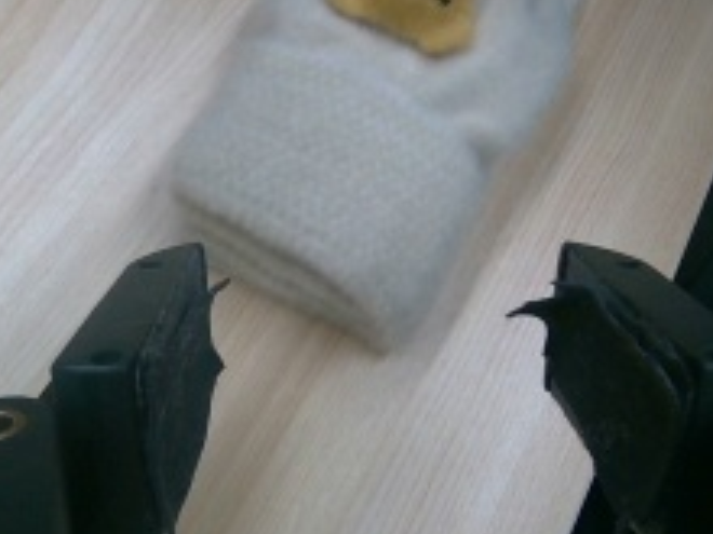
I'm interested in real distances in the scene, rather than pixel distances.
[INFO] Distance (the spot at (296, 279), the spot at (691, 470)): 121 millimeters
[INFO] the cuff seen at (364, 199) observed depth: 176 millimeters
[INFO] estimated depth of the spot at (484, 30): 192 millimeters
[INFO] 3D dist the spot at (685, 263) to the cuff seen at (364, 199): 151 millimeters
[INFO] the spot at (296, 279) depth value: 184 millimeters
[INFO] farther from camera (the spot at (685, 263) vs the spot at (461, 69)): The spot at (685, 263)
